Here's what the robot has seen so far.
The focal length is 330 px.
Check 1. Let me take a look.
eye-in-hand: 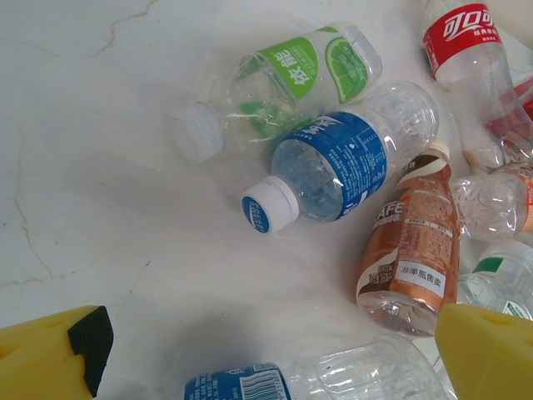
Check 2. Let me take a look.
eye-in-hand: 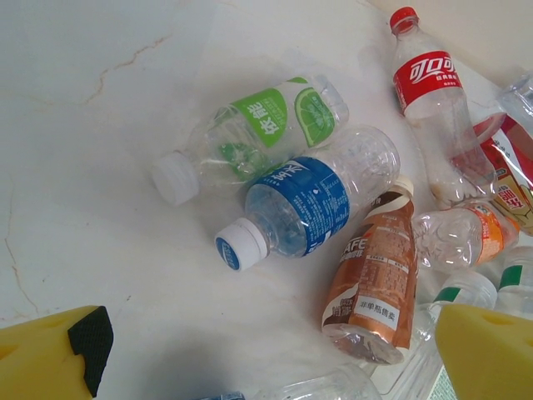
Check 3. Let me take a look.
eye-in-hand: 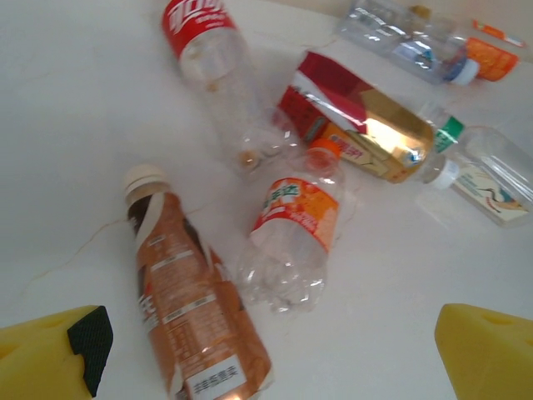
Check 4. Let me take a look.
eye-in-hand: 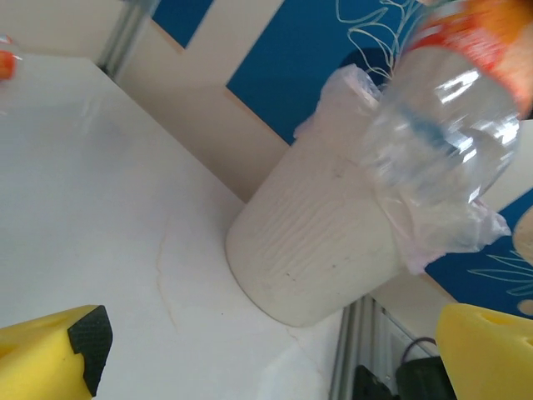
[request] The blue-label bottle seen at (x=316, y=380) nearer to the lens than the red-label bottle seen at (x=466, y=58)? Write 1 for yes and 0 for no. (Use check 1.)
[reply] 1
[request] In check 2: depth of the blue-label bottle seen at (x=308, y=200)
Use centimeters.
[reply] Depth: 20.9 cm.
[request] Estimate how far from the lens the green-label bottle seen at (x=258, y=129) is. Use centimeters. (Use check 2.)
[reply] About 22.0 cm.
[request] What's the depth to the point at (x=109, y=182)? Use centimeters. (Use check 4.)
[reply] 45.9 cm or so.
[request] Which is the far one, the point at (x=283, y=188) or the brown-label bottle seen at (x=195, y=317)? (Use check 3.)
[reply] The more distant is the point at (x=283, y=188).
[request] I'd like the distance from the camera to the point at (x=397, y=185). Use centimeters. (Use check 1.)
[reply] Estimated at 25.4 cm.
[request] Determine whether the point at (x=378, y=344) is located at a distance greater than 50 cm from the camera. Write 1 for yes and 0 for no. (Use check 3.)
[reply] 0
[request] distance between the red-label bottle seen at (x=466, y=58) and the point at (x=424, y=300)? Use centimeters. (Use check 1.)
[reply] That's roughly 25.6 cm.
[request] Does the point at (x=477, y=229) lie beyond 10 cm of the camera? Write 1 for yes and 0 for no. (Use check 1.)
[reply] 1
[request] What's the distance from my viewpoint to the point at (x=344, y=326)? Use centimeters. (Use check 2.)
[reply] Depth: 21.0 cm.
